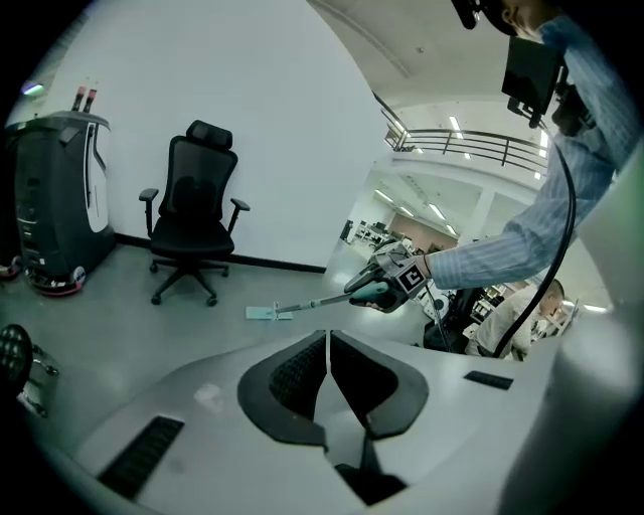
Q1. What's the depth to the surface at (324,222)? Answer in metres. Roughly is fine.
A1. 1.66 metres

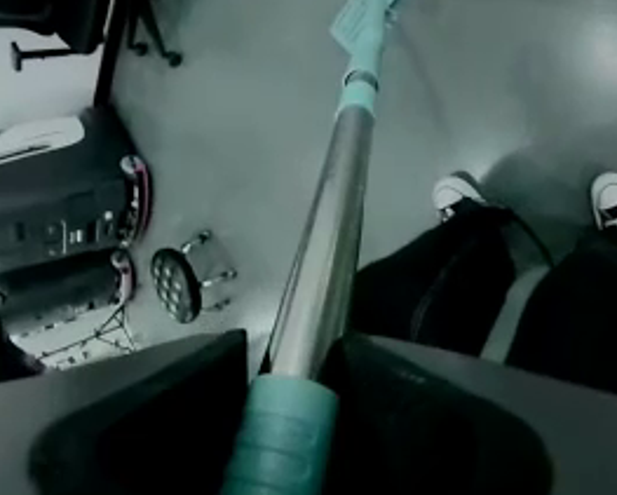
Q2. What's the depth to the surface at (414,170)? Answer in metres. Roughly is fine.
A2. 0.79 metres

